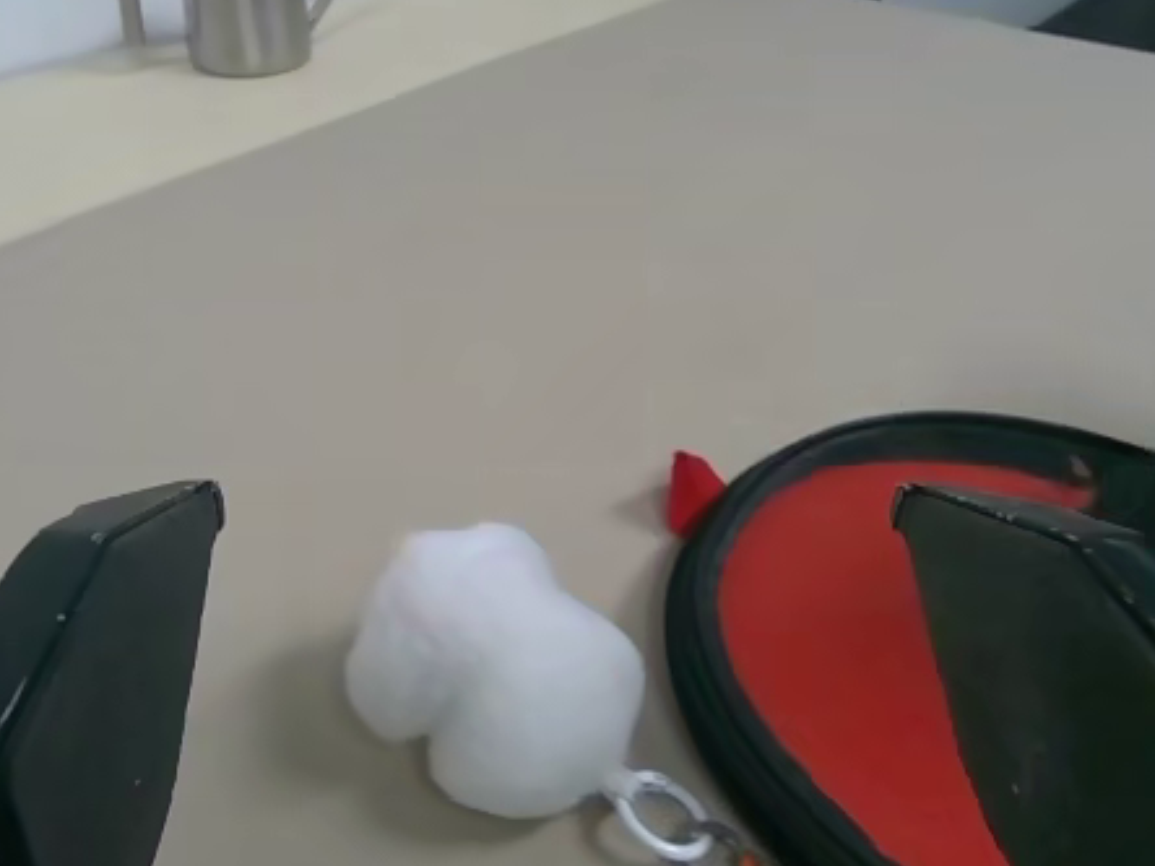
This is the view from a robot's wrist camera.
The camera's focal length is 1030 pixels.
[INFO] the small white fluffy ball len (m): 0.064
